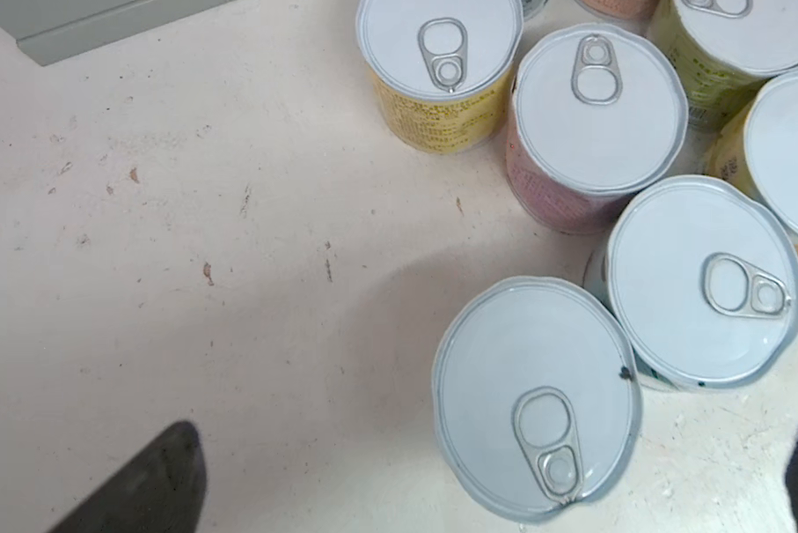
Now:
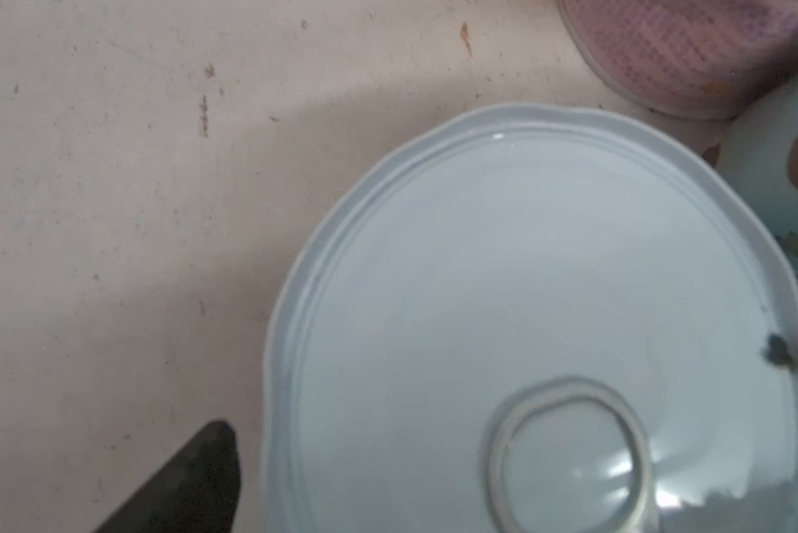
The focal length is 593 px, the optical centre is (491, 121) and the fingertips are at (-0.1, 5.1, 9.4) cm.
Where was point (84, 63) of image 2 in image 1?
[263, 250]
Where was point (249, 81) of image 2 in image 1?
[349, 247]
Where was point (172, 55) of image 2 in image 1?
[307, 239]
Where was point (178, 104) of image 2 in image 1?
[314, 265]
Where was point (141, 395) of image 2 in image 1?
[319, 418]
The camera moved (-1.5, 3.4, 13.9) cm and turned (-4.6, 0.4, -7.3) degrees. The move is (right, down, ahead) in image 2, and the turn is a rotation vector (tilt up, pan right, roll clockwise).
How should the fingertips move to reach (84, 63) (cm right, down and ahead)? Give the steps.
Same point in image 1: (263, 250)
Lens distortion: small
Corrected for the turn = (263, 250) rotated by (4.6, -0.4, 7.3) degrees = (250, 171)
Parallax in x = 250 - 84 = 166 px
Pixels from centre = 250 - 491 = -241 px
Depth = (focal length · move right - pixels from centre · move ahead) / parallax = (593 · (-1.5) - (-241) · 13.9) / 166 = (-889.5 - (-3349.9)) / 166 = 2460.4 / 166 = 14.8 cm
Right of the camera ≈ -10.2 cm
Down from the camera ≈ -1.3 cm
Offset = (right, down, depth) - fingertips = (-10.2, -1.3, 14.8) - (-0.1, 5.1, 9.4) = (-10.1, -6.4, 5.4) cm
Between the fingers? no
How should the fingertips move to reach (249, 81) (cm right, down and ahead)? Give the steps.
Same point in image 1: (349, 247)
Lens distortion: small, but non-square pixels can throw off triangulation
Estimated depth ≈ 15.1 cm
Right of the camera = (x - centre x) · depth / focal length = (249 - 491) · 15.1 / 593 = -6.2 cm
Down from the camera = (y - centre y) · depth / focal length = (81 - 121) · 15.1 / 593 = -1.0 cm
Offset = (right, down, depth) - fingertips = (-6.2, -1.0, 15.1) - (-0.1, 5.1, 9.4) = (-6.1, -6.1, 5.7) cm
Between the fingers? no
